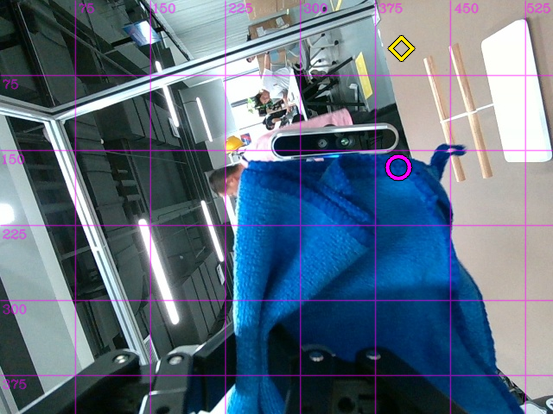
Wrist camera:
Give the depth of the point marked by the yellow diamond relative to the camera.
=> 98.6 cm
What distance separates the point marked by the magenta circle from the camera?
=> 13.5 cm
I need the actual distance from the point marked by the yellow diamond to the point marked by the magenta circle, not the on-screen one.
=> 101.7 cm
